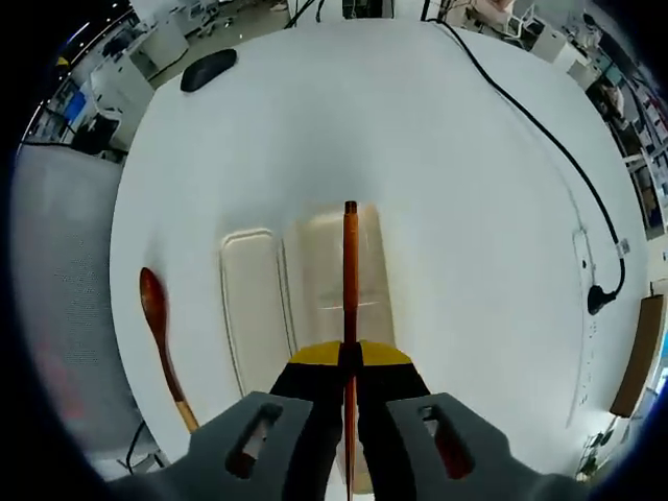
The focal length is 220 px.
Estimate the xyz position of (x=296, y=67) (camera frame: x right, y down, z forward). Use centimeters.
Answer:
(-6.1, -22.0, 20.7)

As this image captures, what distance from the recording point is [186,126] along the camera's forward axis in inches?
7.67

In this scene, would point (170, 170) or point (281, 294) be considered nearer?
point (281, 294)

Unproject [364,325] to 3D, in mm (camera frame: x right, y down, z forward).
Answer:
(13, 54, 139)

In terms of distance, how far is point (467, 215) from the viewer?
0.160m

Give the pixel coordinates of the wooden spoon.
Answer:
(162, 334)

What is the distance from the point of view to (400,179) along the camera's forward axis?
168mm

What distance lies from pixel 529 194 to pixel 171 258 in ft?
1.170

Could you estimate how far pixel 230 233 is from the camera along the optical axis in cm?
16.2

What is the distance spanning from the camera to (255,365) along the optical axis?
139mm

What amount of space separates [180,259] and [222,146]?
0.386ft

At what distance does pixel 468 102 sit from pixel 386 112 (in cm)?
10.9

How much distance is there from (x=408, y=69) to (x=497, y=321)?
0.289 m

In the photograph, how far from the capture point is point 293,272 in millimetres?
153

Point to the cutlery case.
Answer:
(339, 282)

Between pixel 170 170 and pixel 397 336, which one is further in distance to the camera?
pixel 170 170

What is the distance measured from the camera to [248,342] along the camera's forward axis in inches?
5.64

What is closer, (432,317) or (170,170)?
(432,317)

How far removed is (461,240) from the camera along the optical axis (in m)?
0.156
